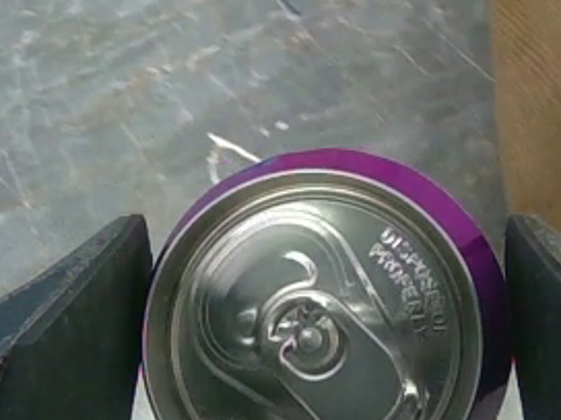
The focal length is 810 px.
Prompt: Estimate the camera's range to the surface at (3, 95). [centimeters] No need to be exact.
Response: Depth: 32 centimeters.

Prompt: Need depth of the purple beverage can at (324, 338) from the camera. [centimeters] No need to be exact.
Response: About 13 centimeters.

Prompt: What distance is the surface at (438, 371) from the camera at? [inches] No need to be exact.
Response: The camera is 5 inches from the surface at (438, 371).

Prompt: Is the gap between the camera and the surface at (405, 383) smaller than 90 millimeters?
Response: no

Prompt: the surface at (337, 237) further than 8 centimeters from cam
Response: yes

